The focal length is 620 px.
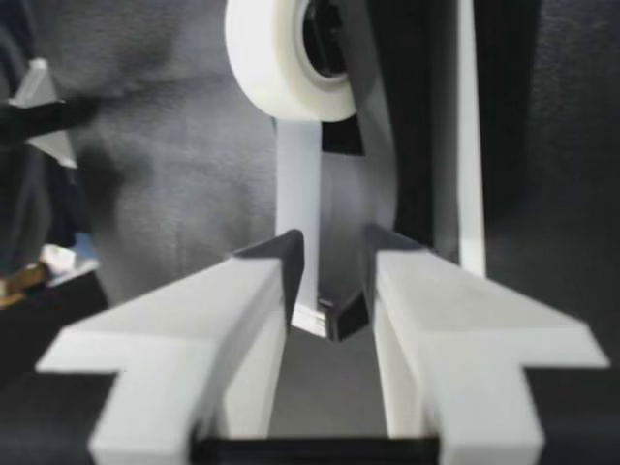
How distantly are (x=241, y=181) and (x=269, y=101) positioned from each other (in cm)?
12.2

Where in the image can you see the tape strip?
[298,174]

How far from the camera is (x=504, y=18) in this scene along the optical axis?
0.182 meters

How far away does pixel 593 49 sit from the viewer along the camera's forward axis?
0.168 m

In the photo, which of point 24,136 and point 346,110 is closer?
point 346,110

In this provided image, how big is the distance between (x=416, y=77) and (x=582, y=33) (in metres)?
0.046

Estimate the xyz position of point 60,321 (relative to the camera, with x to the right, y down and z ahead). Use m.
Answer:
(-0.614, 0.199, 1.536)

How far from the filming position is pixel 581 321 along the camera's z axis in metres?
0.200

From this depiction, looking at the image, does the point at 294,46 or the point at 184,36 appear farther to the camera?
the point at 184,36

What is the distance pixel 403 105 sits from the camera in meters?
0.174

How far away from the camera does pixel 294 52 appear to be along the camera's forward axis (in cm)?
16.8

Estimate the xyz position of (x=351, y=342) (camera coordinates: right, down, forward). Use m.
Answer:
(0.020, 0.047, 0.287)

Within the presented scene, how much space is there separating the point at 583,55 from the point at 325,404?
0.698ft

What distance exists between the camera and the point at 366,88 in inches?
6.71

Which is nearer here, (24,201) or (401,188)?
(401,188)

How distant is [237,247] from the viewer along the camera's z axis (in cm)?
32.0

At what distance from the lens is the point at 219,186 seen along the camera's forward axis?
1.025 ft

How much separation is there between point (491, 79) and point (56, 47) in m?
0.287
